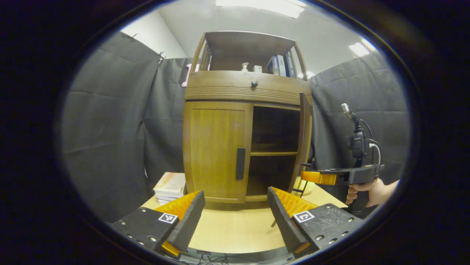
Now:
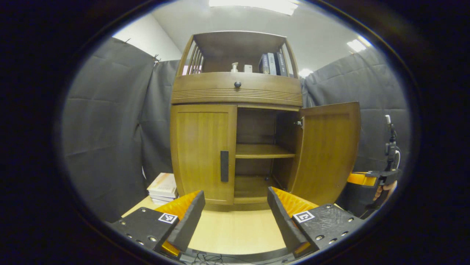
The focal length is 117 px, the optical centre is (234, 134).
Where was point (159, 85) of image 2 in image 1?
[165, 83]
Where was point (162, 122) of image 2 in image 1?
[167, 120]
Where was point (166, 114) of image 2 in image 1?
[172, 112]
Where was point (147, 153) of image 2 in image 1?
[150, 151]
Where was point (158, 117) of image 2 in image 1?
[163, 114]
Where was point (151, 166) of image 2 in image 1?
[155, 166]
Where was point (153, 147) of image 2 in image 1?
[157, 145]
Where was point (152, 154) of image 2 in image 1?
[155, 153]
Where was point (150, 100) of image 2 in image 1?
[155, 97]
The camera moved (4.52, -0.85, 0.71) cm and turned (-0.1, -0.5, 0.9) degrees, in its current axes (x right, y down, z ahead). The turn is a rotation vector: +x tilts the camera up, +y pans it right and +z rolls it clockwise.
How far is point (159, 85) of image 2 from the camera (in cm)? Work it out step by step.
Same point in image 1: (165, 83)
Lens distortion: too large to triangulate
Estimated depth ≈ 66.4 cm
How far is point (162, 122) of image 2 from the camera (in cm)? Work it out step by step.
Same point in image 1: (167, 120)
Lens distortion: too large to triangulate
Estimated depth ≈ 67.8 cm
